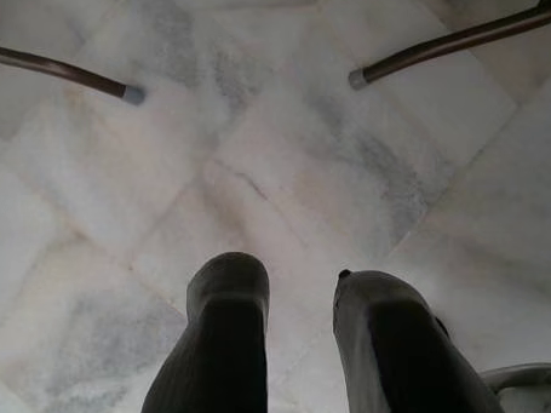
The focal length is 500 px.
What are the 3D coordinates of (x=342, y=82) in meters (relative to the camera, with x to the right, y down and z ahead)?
(0.092, -0.170, 0.698)

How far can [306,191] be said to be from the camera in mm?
680

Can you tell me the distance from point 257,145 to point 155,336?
30.2 cm

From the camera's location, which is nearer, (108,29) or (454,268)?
(454,268)

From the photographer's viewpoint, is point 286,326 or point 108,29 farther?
point 108,29

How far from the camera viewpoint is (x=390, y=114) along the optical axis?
683mm

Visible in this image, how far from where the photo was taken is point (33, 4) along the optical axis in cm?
79.4

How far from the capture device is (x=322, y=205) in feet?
2.21

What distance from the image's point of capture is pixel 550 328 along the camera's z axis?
61.7cm

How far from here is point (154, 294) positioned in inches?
27.09

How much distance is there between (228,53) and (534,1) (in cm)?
41.7

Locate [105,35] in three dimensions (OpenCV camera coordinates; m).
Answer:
(-0.259, -0.260, 0.758)

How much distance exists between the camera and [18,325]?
28.03 inches

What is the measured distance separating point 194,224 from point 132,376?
9.06 inches

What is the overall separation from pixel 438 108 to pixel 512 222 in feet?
0.58

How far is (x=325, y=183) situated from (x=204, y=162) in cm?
17.3

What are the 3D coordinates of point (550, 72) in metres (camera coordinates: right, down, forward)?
(0.355, -0.173, 0.660)

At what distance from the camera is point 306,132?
2.272 ft

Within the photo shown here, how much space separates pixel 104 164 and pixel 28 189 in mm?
129

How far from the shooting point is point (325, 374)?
64.4cm

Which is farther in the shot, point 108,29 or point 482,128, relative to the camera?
point 108,29
